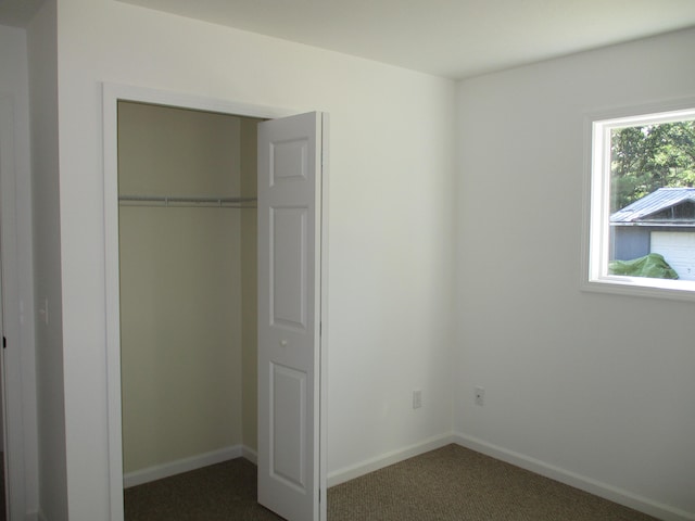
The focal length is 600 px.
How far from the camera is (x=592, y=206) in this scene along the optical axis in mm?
3475

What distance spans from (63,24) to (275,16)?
92 centimetres

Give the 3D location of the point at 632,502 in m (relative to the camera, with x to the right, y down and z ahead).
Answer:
(1.57, 1.33, 3.28)

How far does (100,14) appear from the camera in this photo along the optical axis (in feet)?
8.49

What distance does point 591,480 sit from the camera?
11.4 feet

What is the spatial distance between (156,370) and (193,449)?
595mm

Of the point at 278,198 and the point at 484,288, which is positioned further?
the point at 484,288

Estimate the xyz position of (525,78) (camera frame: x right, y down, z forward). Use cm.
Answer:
(112, -115, 375)

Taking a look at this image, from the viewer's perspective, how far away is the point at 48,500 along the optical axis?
9.81ft

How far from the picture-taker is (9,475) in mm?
3119

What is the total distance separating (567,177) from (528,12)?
1160mm

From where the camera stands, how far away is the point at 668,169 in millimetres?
3260

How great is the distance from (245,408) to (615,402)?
2327mm

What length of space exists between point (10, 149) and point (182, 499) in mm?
2122

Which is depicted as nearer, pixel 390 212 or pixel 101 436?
pixel 101 436

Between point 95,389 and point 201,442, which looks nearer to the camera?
point 95,389

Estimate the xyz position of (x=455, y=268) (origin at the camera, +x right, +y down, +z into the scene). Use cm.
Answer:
(77, 6, 426)

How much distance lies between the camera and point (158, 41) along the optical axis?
9.05 ft

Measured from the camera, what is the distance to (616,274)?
3492 mm

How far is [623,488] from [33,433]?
3.26m

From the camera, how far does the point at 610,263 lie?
351 cm
